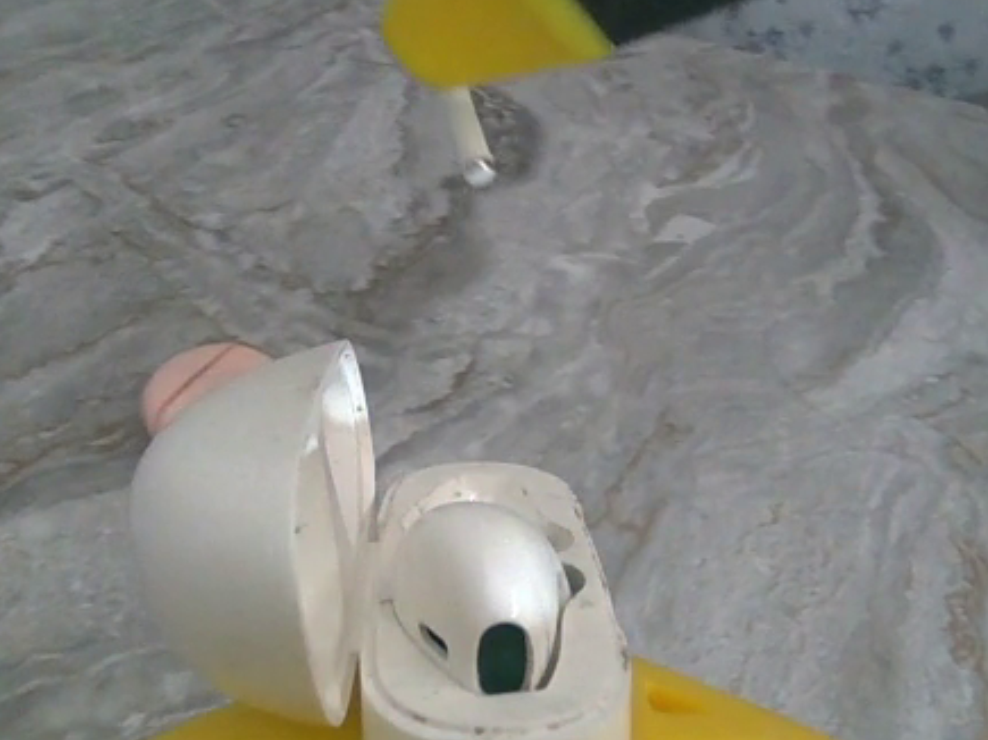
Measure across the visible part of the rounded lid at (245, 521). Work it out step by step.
True size ≈ 1.8 cm
Opposite edges: (129, 508), (366, 536)
Size in the image = √((366 - 129)² + (536 - 508)²) = 239 px
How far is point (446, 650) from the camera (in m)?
0.062
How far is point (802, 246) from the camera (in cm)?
43.0
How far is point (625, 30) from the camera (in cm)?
10.2
